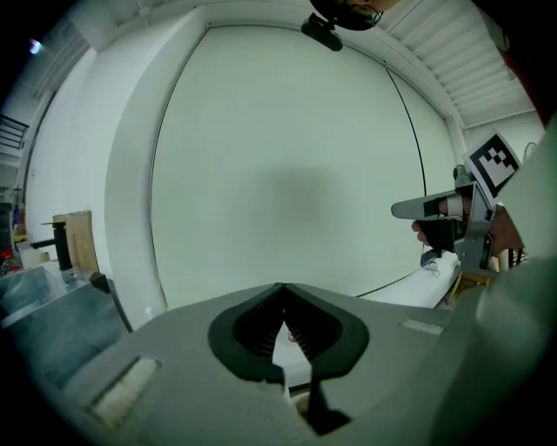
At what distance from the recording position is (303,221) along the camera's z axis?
530 mm

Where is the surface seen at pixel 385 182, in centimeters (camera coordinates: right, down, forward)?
(58.3, -21.4, 60.1)

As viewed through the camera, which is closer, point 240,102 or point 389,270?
point 240,102

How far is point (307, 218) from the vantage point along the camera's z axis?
532 mm

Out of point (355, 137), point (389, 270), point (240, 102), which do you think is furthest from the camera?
point (389, 270)

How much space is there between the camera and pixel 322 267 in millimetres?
560

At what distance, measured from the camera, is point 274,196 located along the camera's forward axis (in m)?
0.505

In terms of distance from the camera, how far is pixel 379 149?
0.588 meters

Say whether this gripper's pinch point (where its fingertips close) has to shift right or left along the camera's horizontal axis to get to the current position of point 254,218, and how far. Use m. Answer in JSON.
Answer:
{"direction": "left", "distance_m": 0.106}

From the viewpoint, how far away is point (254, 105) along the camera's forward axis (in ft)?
1.533

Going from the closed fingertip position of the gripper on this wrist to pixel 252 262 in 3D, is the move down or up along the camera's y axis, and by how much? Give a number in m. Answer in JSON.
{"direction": "down", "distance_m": 0.113}

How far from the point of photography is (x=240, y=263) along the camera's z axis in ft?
1.634

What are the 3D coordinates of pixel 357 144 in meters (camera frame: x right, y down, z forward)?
(0.394, -0.394, 0.559)

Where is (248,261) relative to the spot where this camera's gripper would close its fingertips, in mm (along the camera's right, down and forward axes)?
(-134, 109, 393)

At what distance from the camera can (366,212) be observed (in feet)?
1.916

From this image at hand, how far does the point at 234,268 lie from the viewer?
1.625 ft

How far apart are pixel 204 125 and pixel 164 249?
55.4 centimetres

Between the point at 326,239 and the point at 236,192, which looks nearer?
the point at 236,192

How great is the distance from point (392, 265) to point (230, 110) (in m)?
1.210

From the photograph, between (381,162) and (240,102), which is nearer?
(240,102)

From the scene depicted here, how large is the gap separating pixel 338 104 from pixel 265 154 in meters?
0.524

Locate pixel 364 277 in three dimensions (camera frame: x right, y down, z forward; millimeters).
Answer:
(455, 306, 609)

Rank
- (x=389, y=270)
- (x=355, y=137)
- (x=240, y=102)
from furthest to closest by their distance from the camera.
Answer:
(x=389, y=270), (x=355, y=137), (x=240, y=102)

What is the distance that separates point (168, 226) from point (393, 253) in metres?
1.176

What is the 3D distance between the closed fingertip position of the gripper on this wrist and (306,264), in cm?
46.8

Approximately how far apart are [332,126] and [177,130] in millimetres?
718

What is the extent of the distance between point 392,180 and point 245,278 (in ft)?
3.047
